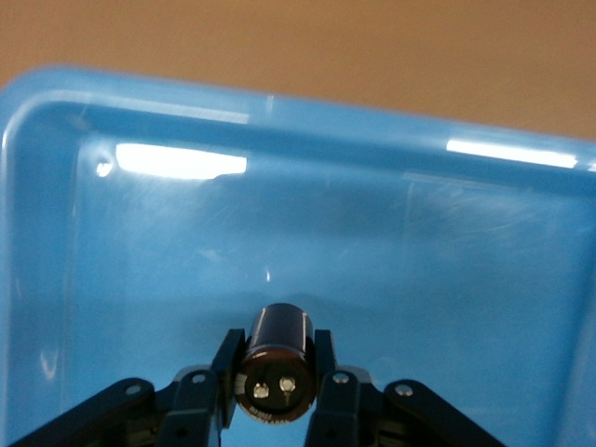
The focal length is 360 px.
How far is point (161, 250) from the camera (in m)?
0.186
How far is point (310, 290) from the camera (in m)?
0.193
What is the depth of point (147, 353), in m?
0.193
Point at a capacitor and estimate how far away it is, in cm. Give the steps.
Pixel: (276, 384)
Edges: (240, 363), (313, 363)
Size in pixels = 313 - 240 = 73 px
Physical size ≈ 2.6 cm
Distance from the camera = focal length · physical size / size in pixels = 360 · 2.6 / 73 = 12.8 cm
